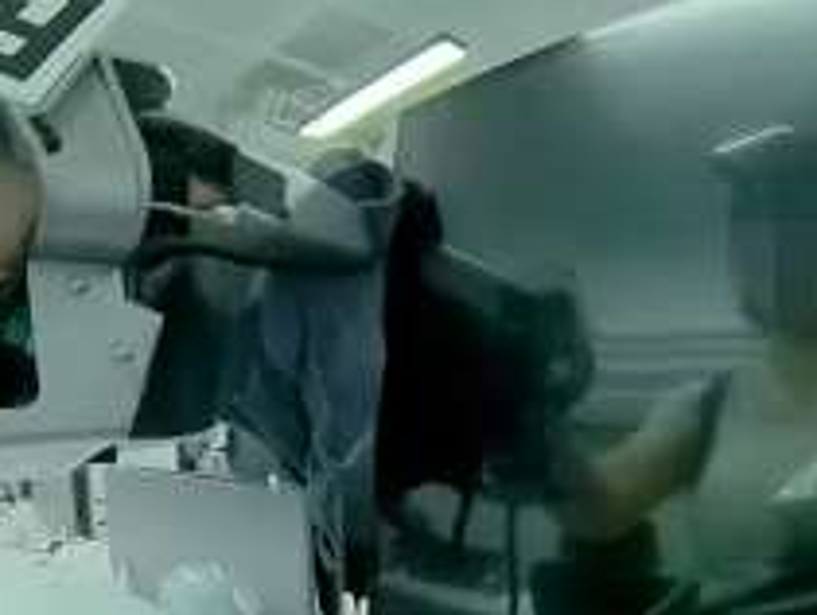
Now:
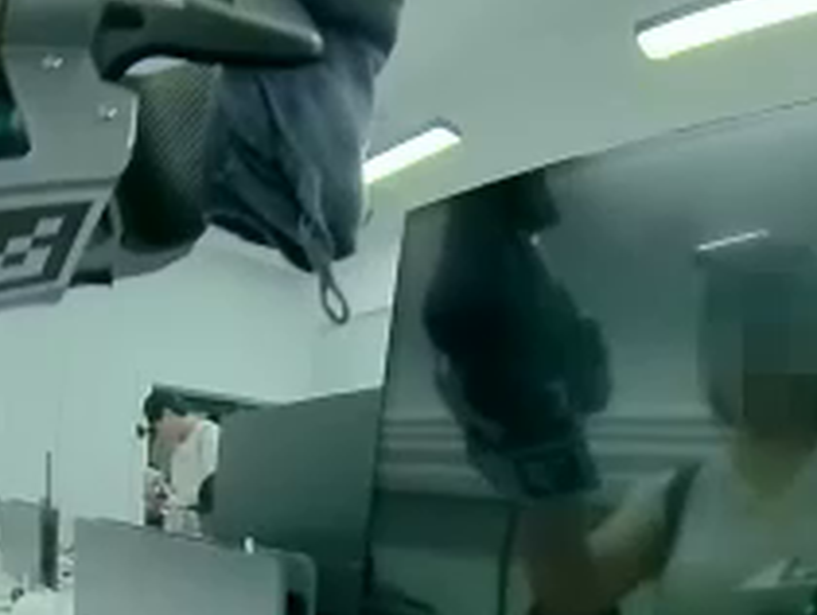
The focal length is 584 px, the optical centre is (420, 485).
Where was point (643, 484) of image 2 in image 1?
[673, 397]
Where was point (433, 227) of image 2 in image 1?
[430, 126]
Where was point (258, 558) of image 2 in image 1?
[283, 496]
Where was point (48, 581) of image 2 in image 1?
[84, 532]
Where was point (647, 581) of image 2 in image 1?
[682, 493]
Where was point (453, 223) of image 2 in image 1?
[458, 132]
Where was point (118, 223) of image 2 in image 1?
moved
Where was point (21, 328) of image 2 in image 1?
hidden
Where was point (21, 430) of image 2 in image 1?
hidden
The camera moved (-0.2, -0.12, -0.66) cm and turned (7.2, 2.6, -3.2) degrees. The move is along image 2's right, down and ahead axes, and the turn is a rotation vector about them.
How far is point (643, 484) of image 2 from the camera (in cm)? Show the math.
Match in image 1: (673, 397)
Lens distortion: too large to triangulate
Depth ≈ 19.1 cm
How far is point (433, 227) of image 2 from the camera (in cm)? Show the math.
Match in image 1: (430, 126)
Lens distortion: too large to triangulate
Depth ≈ 26.4 cm
